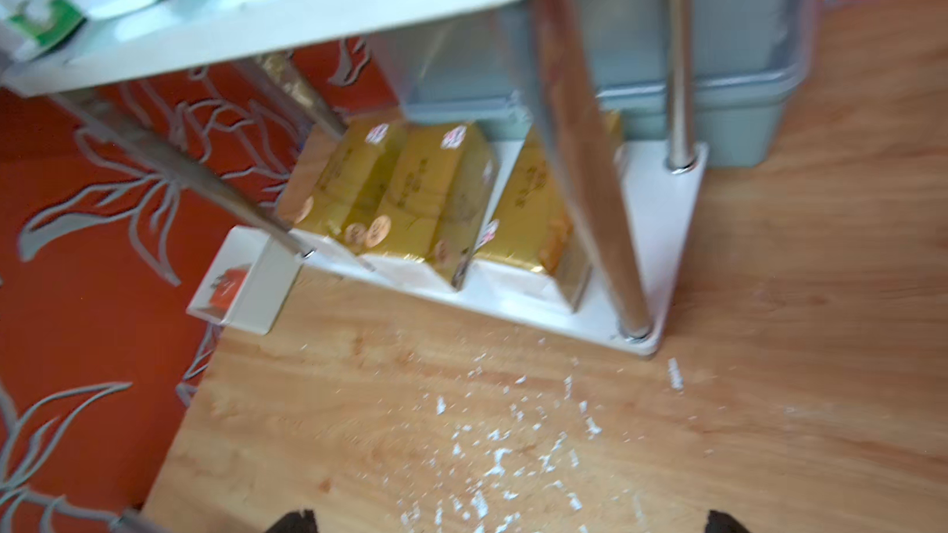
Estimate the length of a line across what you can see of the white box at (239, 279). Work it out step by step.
Actual size ≈ 12.3 cm
Edge pixels: (211, 264), (282, 302)
Size in pixels = √((282 − 211)² + (302 − 264)²) = 81 px
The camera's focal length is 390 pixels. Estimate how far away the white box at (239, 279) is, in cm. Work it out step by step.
Distance = focal length × actual size / size in pixels = 390 × 12.3 / 81 = 59.2 cm
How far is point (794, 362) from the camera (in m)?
0.335
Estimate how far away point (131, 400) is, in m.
0.610
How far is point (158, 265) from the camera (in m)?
0.631
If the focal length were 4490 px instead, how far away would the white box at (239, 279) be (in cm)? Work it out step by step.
Distance = focal length × actual size / size in pixels = 4490 × 12.3 / 81 = 681.8 cm
